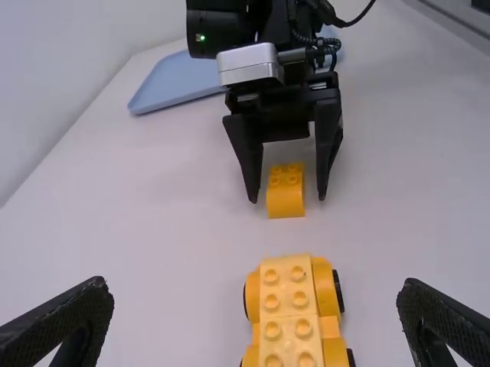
The side of the gripper that the yellow block @ [285, 189] is on is the right.
Only counting the approach direction, the yellow block @ [285, 189] is forward of the fingertip plane by 6.2 inches.
